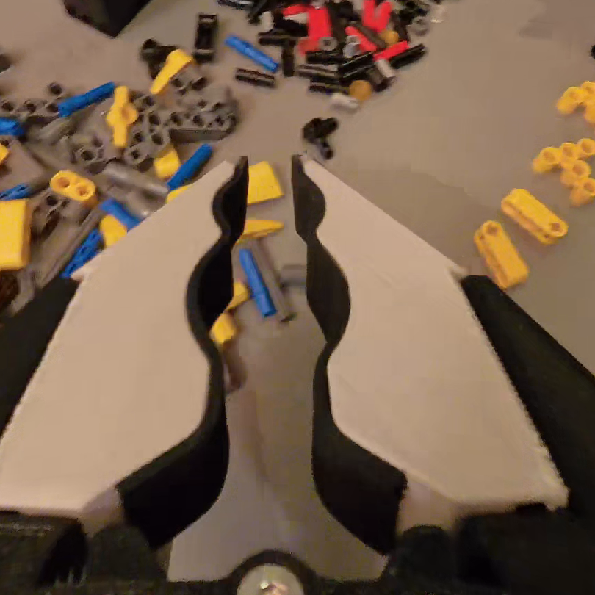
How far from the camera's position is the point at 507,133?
0.231 metres

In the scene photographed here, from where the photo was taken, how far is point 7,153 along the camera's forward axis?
0.638 feet

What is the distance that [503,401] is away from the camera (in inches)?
3.10

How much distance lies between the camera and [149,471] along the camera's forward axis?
0.069m

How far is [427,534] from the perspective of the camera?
6.4 centimetres
